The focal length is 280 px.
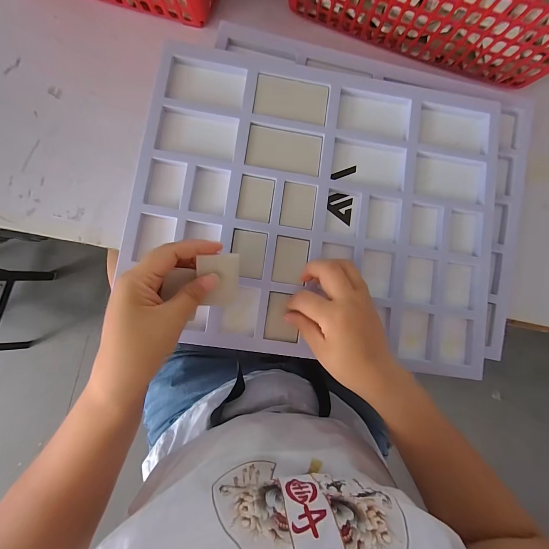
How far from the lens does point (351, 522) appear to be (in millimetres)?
180

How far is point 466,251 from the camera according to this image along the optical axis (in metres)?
0.353

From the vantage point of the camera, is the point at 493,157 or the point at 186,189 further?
the point at 493,157

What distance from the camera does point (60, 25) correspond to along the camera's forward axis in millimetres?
403

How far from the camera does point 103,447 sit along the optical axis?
215mm

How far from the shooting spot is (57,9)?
40.3 cm

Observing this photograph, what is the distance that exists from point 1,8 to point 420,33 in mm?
593

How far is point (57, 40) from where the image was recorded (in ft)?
1.317

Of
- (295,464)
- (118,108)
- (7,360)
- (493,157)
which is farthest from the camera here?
(7,360)

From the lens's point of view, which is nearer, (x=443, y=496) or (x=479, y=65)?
(x=443, y=496)

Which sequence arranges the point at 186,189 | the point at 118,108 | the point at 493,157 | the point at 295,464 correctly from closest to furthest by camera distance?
the point at 295,464 → the point at 186,189 → the point at 493,157 → the point at 118,108

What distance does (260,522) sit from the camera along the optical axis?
18.5cm

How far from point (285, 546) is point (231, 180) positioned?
32.0 cm

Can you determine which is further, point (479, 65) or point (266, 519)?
point (479, 65)

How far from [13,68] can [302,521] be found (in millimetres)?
625

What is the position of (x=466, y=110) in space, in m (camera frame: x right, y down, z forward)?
(0.251, -0.215, 0.365)

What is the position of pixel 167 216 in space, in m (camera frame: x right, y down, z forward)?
(-0.120, -0.065, 0.314)

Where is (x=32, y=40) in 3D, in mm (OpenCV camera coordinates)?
(-343, -333, 396)

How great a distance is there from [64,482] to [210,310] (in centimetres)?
17.5

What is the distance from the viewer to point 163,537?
16.8 centimetres

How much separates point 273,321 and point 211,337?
7.0 cm

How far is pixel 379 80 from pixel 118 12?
38.7 centimetres

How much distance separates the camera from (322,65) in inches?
14.30
